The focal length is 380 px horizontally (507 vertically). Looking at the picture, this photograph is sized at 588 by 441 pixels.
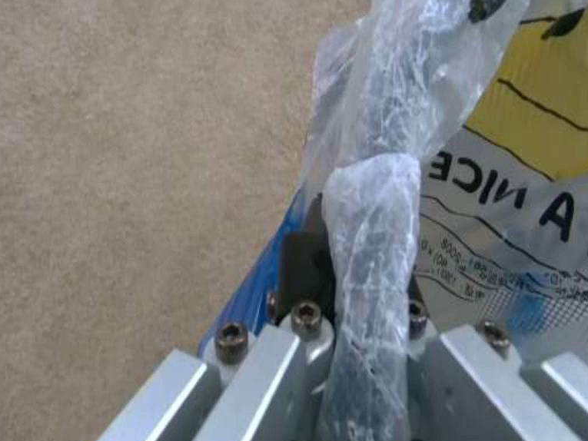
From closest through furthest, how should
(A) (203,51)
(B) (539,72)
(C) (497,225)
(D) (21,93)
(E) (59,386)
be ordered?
(B) (539,72) < (C) (497,225) < (E) (59,386) < (D) (21,93) < (A) (203,51)

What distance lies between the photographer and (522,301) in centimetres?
21.4

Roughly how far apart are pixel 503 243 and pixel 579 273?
3.7 cm

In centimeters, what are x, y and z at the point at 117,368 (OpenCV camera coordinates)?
(-17.3, 10.9, 36.9)

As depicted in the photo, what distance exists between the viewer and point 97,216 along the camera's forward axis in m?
0.409

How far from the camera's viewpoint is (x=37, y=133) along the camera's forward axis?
0.422 m

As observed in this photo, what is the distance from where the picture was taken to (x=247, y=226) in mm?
445

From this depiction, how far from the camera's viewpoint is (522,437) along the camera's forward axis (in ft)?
0.209

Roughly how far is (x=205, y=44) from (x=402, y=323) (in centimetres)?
48.6

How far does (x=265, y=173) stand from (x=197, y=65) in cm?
14.5

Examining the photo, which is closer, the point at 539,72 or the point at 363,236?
the point at 363,236

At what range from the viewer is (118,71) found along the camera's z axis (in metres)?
0.469

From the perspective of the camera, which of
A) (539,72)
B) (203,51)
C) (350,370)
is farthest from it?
(203,51)

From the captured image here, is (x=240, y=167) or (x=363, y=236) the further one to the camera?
(x=240, y=167)

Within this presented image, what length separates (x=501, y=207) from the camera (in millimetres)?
192

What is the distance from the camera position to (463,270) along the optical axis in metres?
0.225

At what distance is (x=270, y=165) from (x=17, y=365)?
302 mm

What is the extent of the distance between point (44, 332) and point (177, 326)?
124mm

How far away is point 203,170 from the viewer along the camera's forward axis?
0.455m

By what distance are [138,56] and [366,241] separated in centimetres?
47.1

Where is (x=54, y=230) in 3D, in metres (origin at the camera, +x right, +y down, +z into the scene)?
(-0.249, 0.008, 0.394)

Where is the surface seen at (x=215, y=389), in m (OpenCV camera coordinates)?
(-0.018, 0.029, 0.086)
